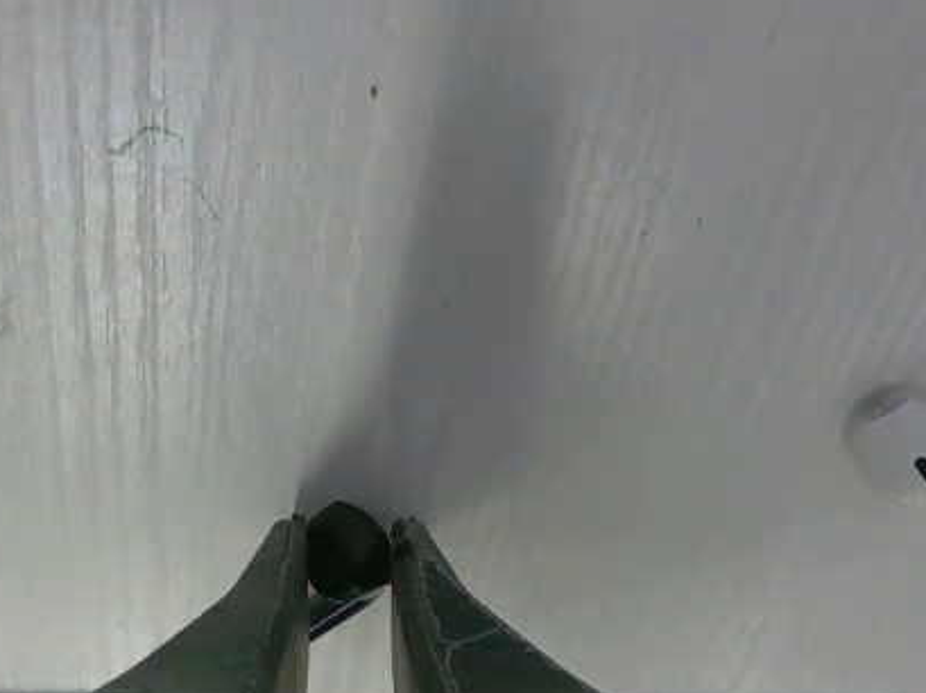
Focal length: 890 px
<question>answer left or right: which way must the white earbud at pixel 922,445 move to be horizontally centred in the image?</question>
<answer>left</answer>
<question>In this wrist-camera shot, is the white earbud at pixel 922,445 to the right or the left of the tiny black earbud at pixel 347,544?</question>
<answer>right</answer>
